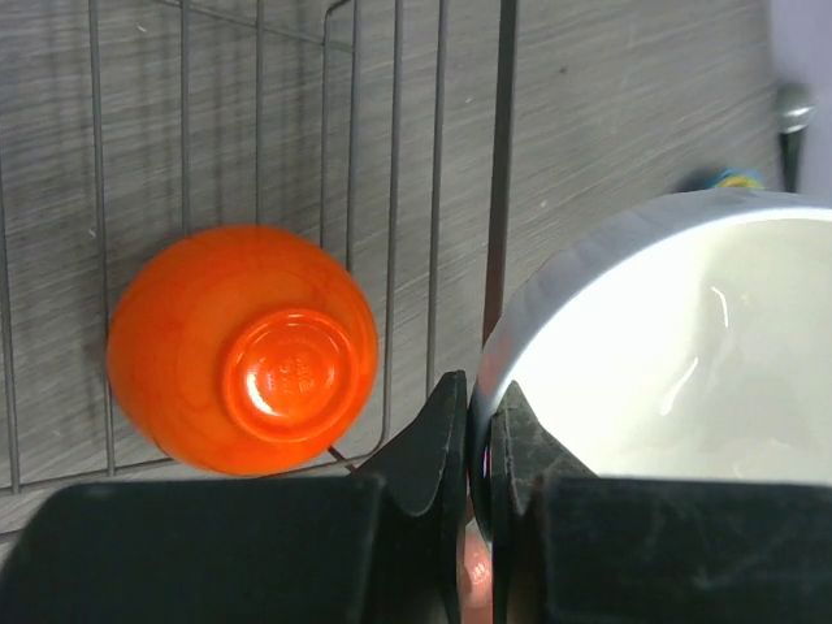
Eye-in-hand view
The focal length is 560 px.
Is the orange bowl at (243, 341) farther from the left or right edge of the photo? right
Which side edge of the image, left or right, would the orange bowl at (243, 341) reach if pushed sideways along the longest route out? right
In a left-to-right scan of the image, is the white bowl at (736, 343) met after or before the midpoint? after
